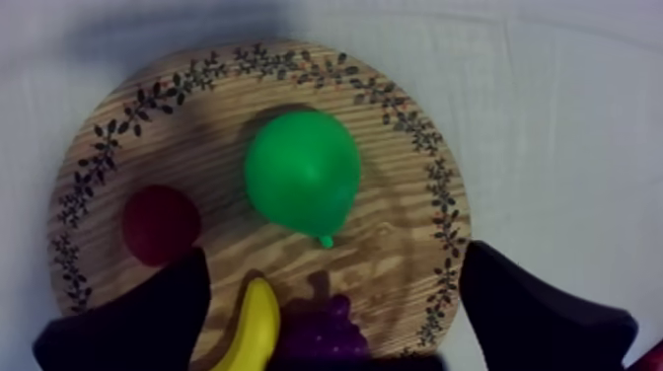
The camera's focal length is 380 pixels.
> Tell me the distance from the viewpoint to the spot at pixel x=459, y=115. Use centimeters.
Measured from the camera, the spot at pixel x=459, y=115 is 29.1 centimeters away.
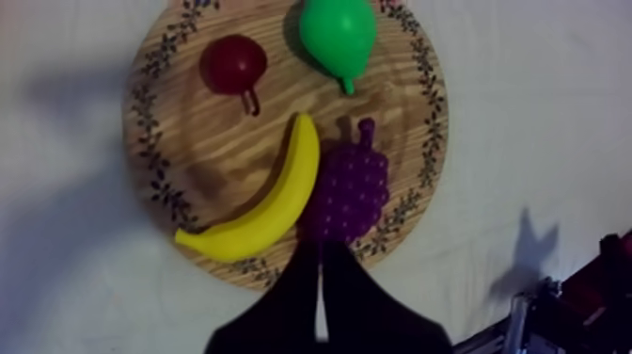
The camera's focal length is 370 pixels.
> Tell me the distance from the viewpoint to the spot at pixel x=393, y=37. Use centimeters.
Measured from the camera, the spot at pixel x=393, y=37 is 36.0 centimeters away.
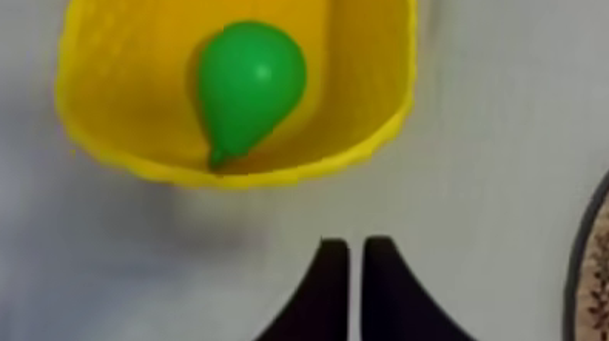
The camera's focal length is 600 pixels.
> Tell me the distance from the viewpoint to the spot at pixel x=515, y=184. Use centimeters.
Measured from the camera, the spot at pixel x=515, y=184 is 41.5 centimeters away.
